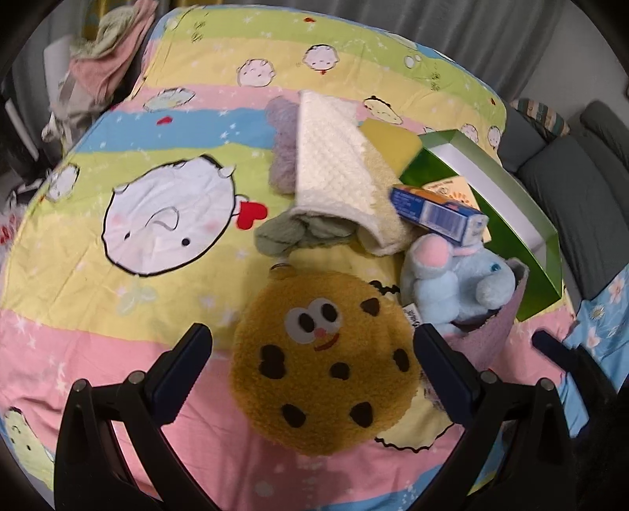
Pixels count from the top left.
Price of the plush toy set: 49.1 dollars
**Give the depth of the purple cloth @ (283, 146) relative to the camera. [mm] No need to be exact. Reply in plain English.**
About 182 mm.

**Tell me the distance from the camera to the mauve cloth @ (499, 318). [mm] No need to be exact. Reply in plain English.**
I'd estimate 134 mm.

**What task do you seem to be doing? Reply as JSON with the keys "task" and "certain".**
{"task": "picking up or sorting soft toys, cloths and boxes on a blanket", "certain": false}

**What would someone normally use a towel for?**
A towel is normally used for drying or wiping things.

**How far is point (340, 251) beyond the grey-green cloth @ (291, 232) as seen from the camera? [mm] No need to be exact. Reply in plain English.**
Close to 53 mm.

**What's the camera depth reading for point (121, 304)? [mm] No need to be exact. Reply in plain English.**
It's about 140 mm away.

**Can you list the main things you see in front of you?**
I see a round brown plush with dark spots, a light blue plush, several folded cloths, an open green box and a small blue box on a colorful cartoon-print blanket.

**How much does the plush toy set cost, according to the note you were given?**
The plush toy set costs 49.1 dollars.

